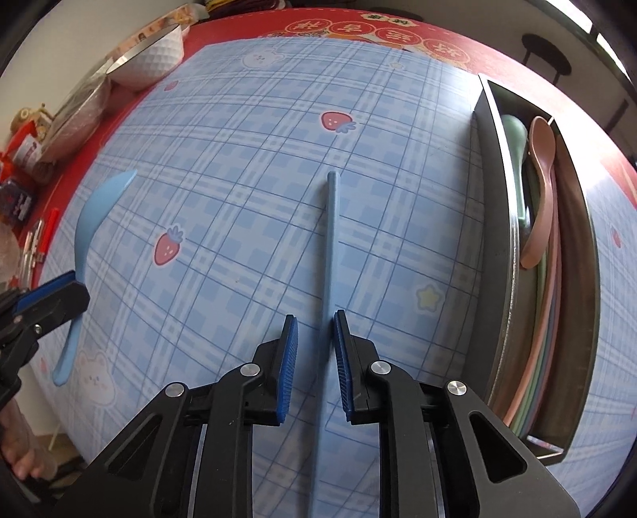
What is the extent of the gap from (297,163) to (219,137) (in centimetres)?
8.2

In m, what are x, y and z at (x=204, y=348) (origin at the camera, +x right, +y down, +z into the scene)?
(-0.066, 0.050, 0.130)

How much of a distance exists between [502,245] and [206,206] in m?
0.185

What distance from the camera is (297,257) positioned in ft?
0.460

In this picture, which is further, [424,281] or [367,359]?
[424,281]

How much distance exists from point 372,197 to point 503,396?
15.2 cm

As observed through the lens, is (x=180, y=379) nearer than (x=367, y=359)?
No

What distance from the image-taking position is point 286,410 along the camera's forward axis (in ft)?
0.244

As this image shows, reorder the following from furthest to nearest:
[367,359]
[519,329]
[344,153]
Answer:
[344,153]
[519,329]
[367,359]

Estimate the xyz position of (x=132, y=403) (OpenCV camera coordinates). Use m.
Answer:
(-0.134, 0.102, 0.122)

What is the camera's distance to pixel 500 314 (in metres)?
0.085

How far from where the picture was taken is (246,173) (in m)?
0.162

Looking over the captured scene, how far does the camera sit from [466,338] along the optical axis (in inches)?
4.57

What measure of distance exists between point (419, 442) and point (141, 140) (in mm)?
326

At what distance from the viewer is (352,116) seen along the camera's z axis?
170mm

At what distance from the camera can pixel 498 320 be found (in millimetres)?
85

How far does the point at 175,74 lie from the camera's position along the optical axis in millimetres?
246

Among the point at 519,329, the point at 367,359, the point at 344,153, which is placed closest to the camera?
the point at 367,359

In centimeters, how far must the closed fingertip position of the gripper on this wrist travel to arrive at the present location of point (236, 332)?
4.5

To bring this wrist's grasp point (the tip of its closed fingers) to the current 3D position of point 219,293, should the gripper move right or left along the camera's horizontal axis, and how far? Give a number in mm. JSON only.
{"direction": "left", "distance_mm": 58}

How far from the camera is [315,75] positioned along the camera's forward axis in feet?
0.635

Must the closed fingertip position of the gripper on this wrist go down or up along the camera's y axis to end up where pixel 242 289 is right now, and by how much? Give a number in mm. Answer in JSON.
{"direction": "up", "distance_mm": 22}

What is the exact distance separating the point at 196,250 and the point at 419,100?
0.223 metres

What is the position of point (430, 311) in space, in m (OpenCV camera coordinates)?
(0.064, 0.026, 0.123)

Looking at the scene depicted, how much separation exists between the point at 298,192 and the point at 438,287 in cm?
10.3

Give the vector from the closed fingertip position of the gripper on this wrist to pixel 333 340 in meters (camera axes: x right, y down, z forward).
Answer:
(0.009, 0.003, -0.006)

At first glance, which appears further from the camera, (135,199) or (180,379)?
(135,199)
